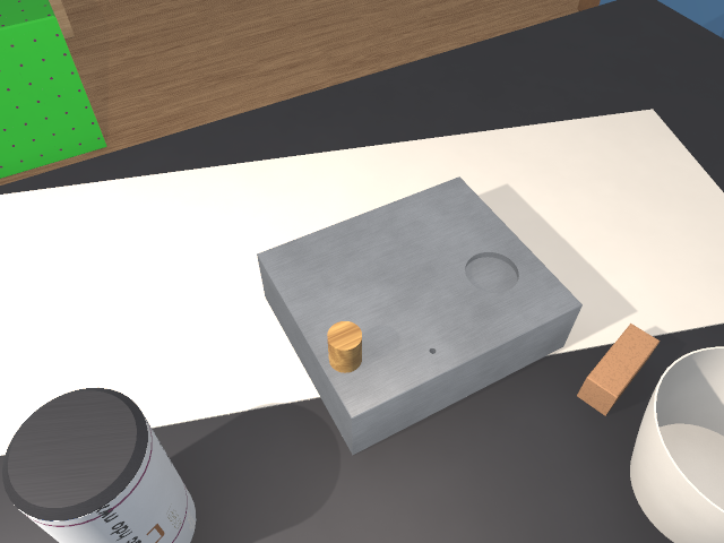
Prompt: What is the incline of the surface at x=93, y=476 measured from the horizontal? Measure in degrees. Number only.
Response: 0

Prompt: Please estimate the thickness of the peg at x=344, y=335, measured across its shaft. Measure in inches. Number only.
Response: 0.8

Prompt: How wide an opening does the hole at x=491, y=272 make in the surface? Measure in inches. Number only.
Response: 1.5

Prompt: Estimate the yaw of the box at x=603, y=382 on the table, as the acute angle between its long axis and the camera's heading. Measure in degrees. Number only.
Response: 43

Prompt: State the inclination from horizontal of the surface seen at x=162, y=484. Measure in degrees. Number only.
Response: 90

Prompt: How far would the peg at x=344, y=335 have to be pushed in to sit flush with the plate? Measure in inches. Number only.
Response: 1.0

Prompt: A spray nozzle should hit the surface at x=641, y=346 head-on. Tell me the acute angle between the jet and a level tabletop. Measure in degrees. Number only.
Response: 90

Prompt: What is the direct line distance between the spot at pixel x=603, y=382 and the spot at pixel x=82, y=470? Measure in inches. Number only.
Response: 12.7

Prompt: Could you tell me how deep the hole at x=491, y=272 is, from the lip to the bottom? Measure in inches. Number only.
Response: 0.2

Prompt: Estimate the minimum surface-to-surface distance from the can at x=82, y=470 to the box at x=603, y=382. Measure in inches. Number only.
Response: 10.6

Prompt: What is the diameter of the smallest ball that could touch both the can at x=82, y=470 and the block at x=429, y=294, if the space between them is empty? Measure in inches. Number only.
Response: 4.1

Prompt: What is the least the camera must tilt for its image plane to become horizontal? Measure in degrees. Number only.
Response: 40

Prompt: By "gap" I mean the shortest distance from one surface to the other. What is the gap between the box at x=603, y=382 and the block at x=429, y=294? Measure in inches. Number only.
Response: 1.1

